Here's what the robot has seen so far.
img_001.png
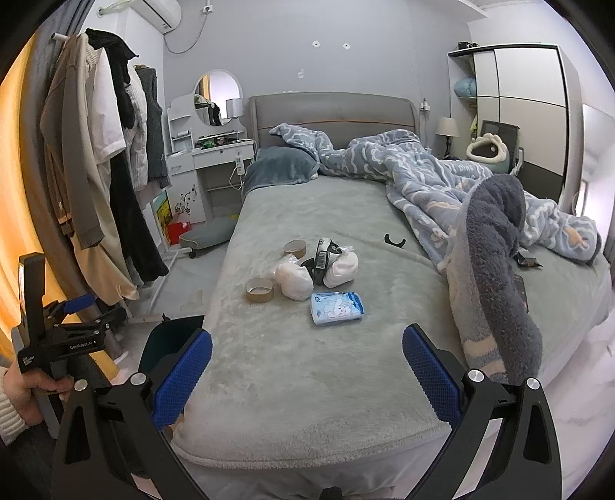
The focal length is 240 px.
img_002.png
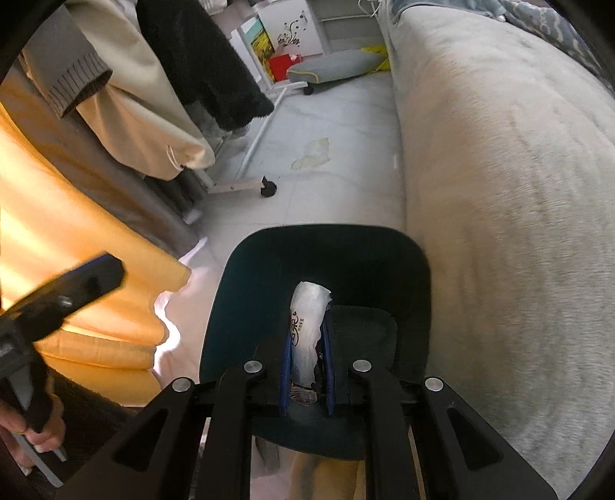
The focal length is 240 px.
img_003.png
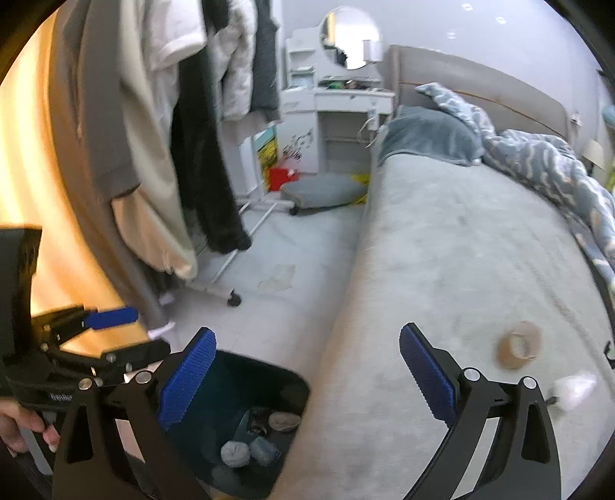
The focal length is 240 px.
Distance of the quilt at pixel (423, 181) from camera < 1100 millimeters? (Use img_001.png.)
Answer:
yep
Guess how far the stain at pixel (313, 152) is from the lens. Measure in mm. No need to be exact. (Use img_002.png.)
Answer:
720 millimeters
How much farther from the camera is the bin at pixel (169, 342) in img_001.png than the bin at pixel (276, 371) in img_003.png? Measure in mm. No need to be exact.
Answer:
252 millimeters
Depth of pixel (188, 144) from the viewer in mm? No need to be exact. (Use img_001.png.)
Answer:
1691 millimeters
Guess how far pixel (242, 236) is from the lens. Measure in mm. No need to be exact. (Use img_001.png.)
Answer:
653 millimeters
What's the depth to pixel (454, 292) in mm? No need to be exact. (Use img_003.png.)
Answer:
235 millimeters
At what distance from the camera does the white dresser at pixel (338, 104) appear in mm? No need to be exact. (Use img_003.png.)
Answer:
1220 millimeters
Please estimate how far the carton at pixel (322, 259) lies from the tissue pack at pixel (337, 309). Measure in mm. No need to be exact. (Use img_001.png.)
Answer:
93 millimeters
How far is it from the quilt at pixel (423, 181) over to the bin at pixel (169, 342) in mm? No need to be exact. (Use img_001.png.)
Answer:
990 millimeters
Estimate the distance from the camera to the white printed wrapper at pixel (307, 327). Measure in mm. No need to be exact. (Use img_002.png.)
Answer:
100 millimeters
